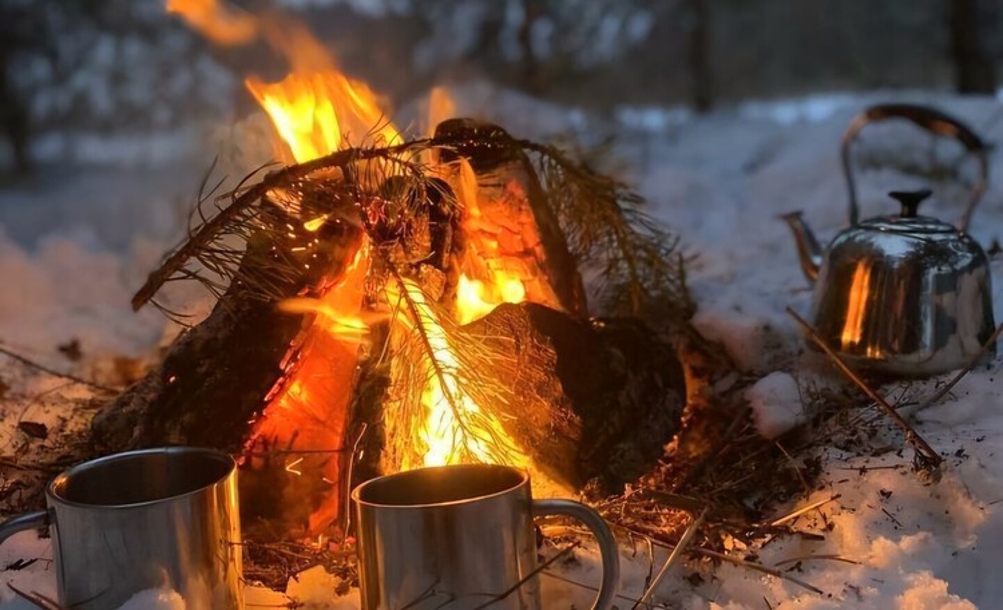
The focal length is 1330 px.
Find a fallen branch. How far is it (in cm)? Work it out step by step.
Pixel: (726, 559)
Edges: (611, 525), (823, 591)
Size in pixels = sqrt((823 - 611)^2 + (591 - 525)^2) = 222 px
Actual size ≈ 12.4 cm
Distance from the camera = focal length * actual size / size in pixels = 1330 * 12.4 / 222 = 74.3 cm
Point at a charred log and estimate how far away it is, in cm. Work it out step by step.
Pixel: (224, 357)
Edges: (130, 448), (344, 226)
Size in pixels = sqrt((344 - 130)^2 + (448 - 226)^2) = 308 px
Actual size ≈ 20.0 cm
Distance from the camera = focal length * actual size / size in pixels = 1330 * 20.0 / 308 = 86.4 cm
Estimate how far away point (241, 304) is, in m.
0.865
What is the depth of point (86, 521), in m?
0.651
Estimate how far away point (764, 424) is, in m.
0.909
